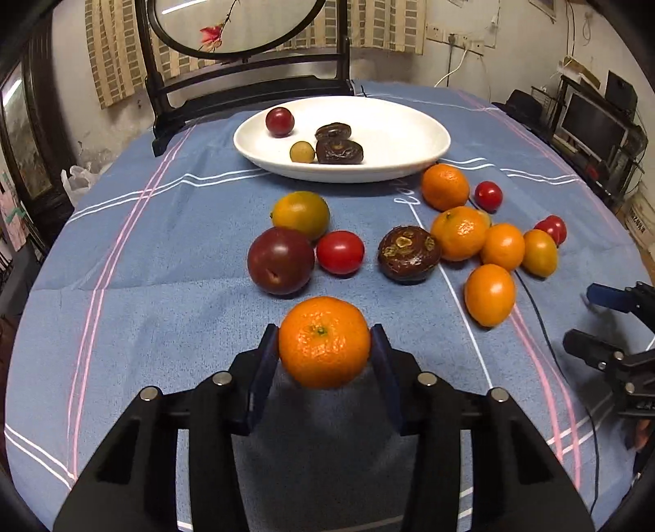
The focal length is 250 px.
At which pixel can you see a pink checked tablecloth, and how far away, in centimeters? Pink checked tablecloth not found.
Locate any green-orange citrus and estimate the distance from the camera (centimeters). x=301, y=215, 16.4 centimeters
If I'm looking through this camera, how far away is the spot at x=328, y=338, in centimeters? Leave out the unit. 10.2
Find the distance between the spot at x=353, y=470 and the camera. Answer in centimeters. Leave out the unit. 9.4
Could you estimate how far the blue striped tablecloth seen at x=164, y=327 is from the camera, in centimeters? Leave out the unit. 14.3
